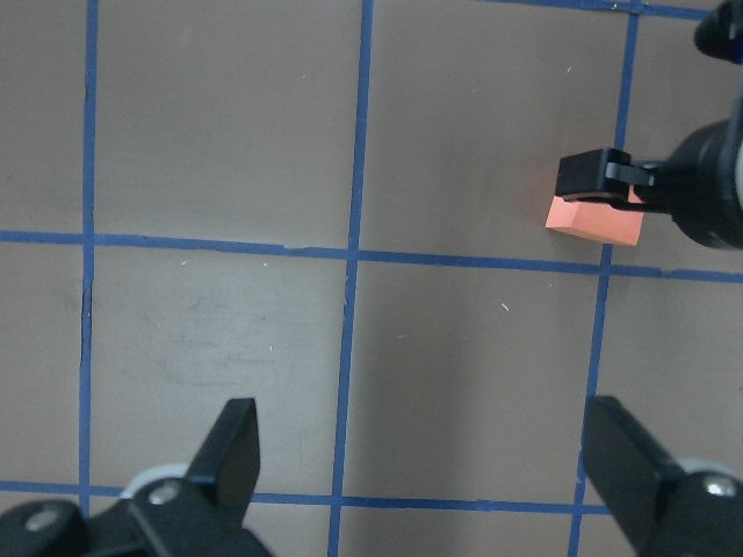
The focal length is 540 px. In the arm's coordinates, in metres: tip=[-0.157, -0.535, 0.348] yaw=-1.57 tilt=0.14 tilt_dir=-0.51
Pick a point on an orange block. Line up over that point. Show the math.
Orange block: pixel (592, 221)
Going straight down, the gripper lands at: (376, 287)
Error right in the image: about 0.177 m
Error up in the image: about 0.057 m
Image right, in the arm's axes = (cos(yaw), sin(yaw)) = (cos(-1.57), sin(-1.57)) = (0.001, -1.000)
Image up, in the arm's axes = (-sin(yaw), cos(yaw)) = (1.000, 0.001)
Move = error right * image right + error up * image up = 0.177 * (0.001, -1.000) + 0.057 * (1.000, 0.001) = (0.057, -0.177) m
Target = tip + move = (-0.157, -0.535) + (0.057, -0.177) = (-0.100, -0.712) m
Distance to move = sqrt(0.057^2 + (-0.177)^2) = 0.186 m
Lined up before moving (within 0.02 m)? 0.186 >= 0.02, so no
